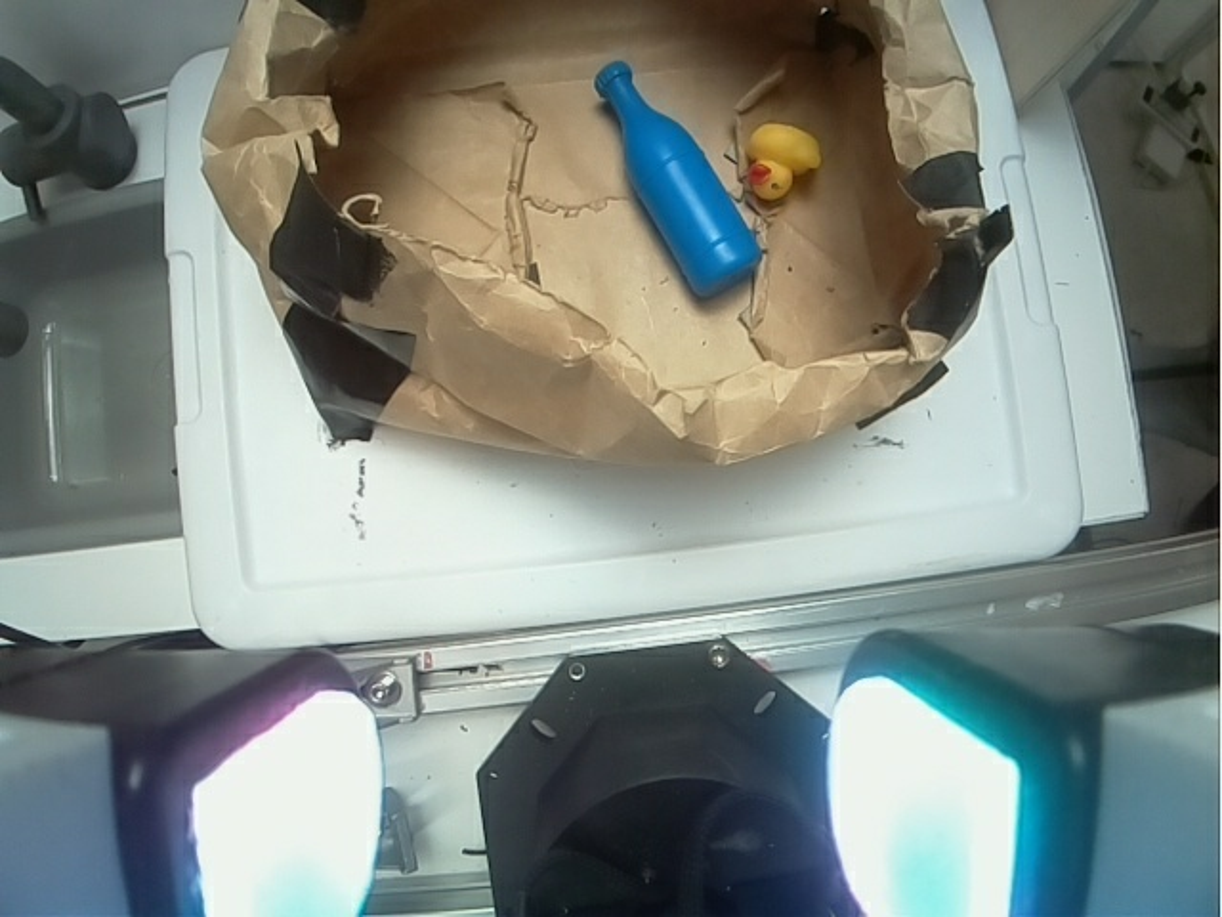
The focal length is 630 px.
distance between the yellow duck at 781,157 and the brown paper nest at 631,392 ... 16.5 cm
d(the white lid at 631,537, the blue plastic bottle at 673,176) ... 16.0 cm
